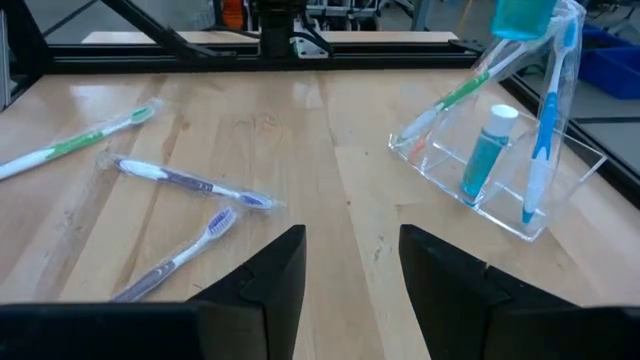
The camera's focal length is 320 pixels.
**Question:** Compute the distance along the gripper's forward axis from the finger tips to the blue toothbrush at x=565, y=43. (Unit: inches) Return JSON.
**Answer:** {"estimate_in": 7.6}

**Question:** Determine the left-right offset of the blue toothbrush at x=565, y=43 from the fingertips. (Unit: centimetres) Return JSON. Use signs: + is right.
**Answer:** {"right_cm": 19.1}

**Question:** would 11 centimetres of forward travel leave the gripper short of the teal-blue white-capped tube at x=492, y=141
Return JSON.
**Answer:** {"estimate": true}

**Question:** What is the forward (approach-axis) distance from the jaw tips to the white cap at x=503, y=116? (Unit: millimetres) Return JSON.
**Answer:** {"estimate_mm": 179}

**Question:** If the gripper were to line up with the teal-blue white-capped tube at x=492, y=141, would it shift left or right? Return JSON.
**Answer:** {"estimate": "right"}

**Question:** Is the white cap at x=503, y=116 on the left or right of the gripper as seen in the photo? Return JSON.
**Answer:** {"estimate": "right"}

